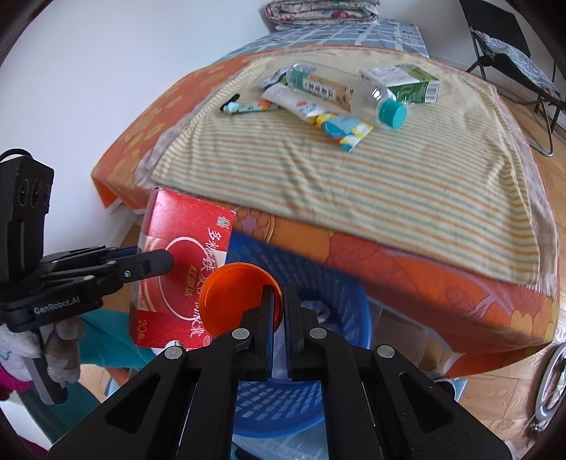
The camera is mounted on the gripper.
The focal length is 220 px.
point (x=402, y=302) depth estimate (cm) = 16.3
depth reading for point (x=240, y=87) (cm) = 37.0
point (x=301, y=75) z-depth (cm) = 24.0
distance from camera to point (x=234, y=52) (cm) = 84.1
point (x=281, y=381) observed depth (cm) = 35.3
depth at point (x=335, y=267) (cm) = 17.2
